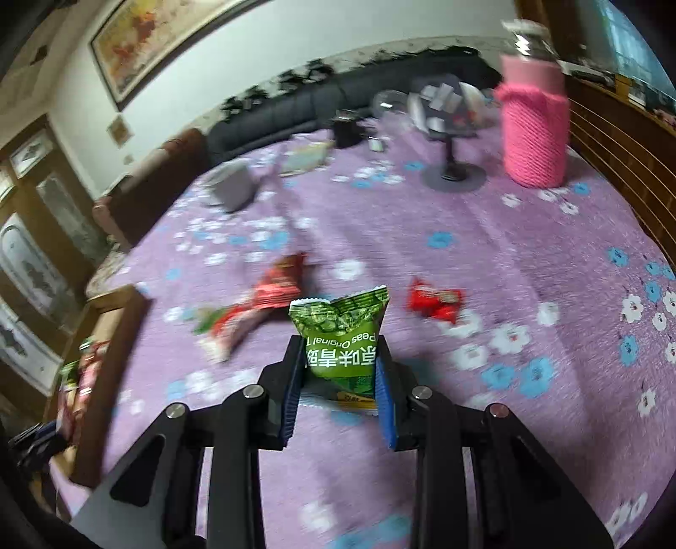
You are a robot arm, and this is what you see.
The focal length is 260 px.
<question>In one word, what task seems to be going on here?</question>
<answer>Sorting</answer>
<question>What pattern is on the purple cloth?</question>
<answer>It has a pattern of white and blue flowers.</answer>
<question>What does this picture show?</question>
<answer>A black gripper holds a small snack packet over a cloth-covered table with other packets, a bottle and a box on it, in a room with a dark sofa and a framed picture.</answer>
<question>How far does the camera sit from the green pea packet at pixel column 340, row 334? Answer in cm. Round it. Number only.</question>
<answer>11</answer>
